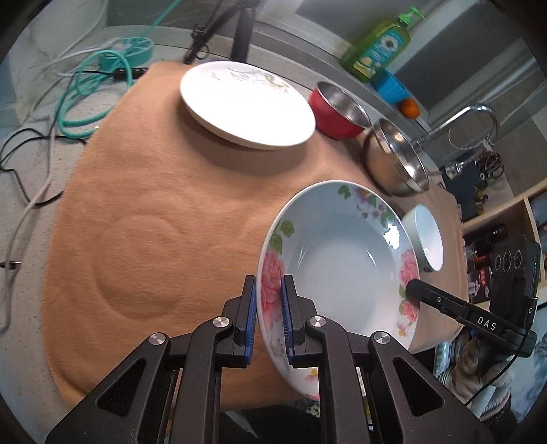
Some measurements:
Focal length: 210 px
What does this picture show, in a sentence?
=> It shows a robot gripper over a brown surface with plates, bowls and a cup, near a faucet and a soap bottle.
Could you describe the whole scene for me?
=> A brown work surface holds white plates, metal bowls and a white cup, with black gripper fingers reaching in from the bottom. A plate with pink flowers and green leaves around its rim sits close to the gripper. Cables lie on the left, and a faucet and a green soap bottle are toward the upper right.
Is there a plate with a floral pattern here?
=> Yes, there is.
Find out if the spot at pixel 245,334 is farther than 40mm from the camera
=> yes
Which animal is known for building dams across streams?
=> The beaver
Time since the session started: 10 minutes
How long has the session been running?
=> The session has been running for 10 minutes.
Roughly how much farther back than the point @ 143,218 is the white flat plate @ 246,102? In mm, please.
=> 97mm
